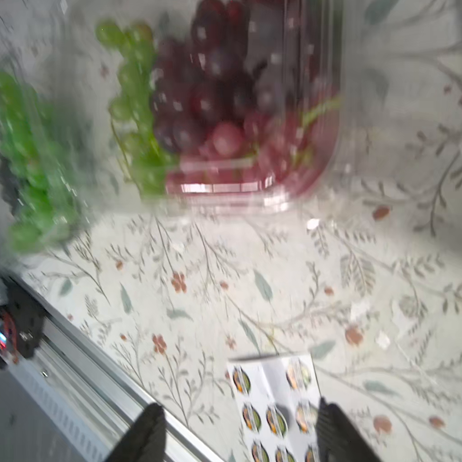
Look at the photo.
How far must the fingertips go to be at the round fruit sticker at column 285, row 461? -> ~18 centimetres
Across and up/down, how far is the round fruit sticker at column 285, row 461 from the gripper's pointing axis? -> right 3 centimetres, down 16 centimetres
